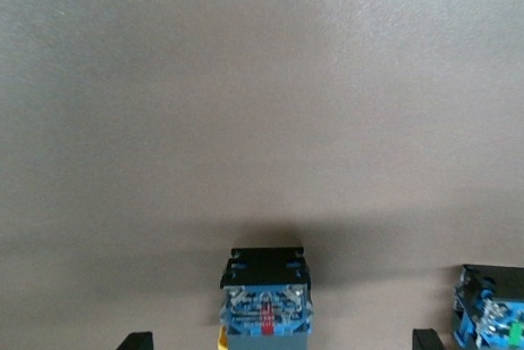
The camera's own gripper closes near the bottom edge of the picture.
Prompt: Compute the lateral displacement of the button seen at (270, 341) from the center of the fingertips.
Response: left: 0.6 cm

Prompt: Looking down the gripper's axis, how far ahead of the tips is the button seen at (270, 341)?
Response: 1.2 cm

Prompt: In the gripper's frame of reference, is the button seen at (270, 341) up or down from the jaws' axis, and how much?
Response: down: 0.7 cm

